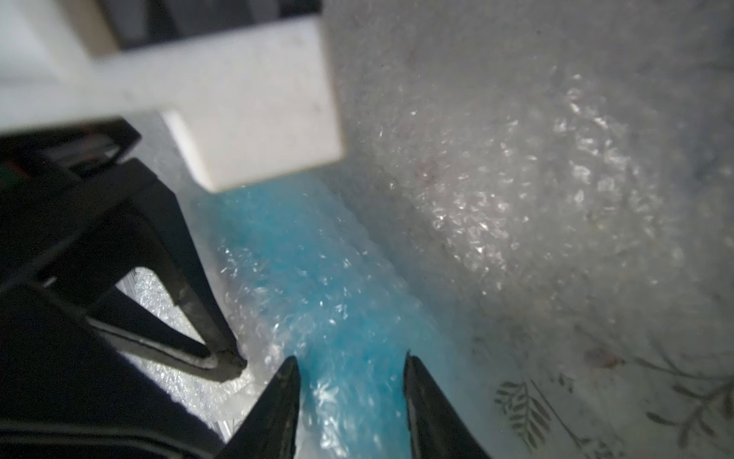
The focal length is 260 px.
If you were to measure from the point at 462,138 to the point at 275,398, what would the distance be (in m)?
0.129

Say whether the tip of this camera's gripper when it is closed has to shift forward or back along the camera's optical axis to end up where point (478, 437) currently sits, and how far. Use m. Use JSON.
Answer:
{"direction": "forward", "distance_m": 0.027}

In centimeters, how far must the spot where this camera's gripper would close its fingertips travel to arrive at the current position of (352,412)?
1.8

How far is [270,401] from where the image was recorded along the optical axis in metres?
0.072

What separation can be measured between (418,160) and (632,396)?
0.415 ft

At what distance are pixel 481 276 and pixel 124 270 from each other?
14.9 centimetres

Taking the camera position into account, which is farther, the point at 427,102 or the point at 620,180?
the point at 427,102

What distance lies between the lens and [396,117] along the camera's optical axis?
0.146m

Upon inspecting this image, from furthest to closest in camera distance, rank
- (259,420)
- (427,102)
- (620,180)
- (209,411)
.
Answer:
(209,411)
(427,102)
(620,180)
(259,420)

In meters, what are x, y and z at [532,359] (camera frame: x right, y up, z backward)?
(0.079, -0.056, -0.114)

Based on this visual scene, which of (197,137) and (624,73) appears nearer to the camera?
(197,137)

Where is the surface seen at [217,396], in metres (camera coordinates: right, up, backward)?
(-0.112, -0.129, -0.208)

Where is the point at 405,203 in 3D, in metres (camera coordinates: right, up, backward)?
(0.027, 0.011, -0.143)

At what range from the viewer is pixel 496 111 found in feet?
0.407

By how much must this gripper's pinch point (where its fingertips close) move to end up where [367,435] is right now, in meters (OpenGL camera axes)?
(0.004, -0.023, -0.002)

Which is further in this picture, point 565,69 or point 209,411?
point 209,411

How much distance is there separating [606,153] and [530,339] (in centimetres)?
7.9

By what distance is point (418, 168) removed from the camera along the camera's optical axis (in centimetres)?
14.0

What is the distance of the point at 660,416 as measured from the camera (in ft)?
0.317

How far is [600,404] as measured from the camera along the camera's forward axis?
0.104m

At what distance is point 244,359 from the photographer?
0.121 meters

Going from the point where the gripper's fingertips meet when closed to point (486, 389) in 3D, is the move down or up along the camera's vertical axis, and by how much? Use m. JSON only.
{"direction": "down", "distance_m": 0.022}

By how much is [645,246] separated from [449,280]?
7.4 centimetres

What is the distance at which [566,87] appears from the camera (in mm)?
112

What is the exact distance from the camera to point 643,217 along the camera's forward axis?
3.93 inches

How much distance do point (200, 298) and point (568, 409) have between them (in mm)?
158

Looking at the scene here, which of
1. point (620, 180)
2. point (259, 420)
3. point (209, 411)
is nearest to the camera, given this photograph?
point (259, 420)
